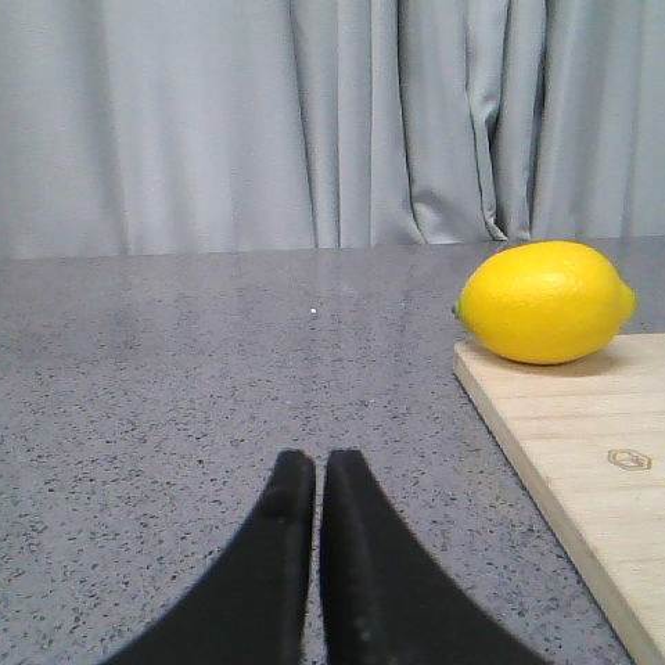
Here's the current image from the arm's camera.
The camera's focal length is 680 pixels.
How much more forward travel do the fingers need to be level with the lemon?
Answer:
22.4 cm.
gripper to the lemon: go left or go right?
Answer:
Right.
